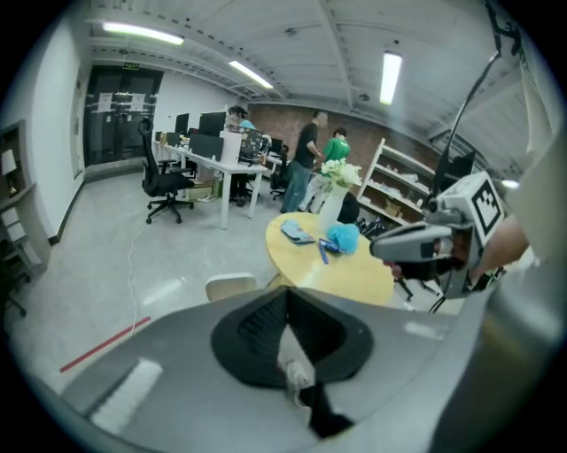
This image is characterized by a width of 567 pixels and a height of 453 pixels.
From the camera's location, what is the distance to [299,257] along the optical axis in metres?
0.45

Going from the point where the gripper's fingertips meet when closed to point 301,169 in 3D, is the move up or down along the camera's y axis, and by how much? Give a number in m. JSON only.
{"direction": "up", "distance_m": 0.821}

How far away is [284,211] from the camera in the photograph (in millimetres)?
2353

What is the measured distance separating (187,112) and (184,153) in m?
2.73

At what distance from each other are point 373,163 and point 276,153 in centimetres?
258.1

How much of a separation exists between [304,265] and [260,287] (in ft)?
2.61

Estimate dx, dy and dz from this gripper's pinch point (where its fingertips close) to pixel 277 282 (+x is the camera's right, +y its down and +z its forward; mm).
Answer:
(-50, 354, 709)

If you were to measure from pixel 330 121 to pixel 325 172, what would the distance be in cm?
373.5

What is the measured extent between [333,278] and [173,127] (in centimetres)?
474.3

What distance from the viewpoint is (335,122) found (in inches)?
119.91

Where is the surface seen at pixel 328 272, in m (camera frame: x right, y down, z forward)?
(0.145, 0.175, 0.411)

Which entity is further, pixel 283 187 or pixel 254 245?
pixel 283 187

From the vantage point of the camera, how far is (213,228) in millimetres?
1492

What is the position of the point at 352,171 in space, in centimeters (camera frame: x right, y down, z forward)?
(26.9, -19.4, 48.0)

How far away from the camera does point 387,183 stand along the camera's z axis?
2.79 meters

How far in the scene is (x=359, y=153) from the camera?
3.00 metres

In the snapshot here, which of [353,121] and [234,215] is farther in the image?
[353,121]

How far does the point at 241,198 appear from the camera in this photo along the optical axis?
7.350 feet

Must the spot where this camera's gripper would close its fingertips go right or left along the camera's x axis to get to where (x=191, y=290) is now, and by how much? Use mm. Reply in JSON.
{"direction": "left", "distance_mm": 697}

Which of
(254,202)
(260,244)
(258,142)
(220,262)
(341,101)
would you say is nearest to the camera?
(220,262)

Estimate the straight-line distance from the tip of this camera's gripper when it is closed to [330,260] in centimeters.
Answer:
40.5

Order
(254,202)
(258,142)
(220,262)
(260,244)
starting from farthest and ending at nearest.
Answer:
1. (254,202)
2. (260,244)
3. (258,142)
4. (220,262)

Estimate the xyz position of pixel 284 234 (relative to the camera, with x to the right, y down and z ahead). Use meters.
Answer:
(0.003, 0.061, 0.541)

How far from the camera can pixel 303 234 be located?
566 mm

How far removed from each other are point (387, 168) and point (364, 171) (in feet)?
2.35

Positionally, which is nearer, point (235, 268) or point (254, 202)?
point (235, 268)

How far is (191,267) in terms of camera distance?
0.97 meters
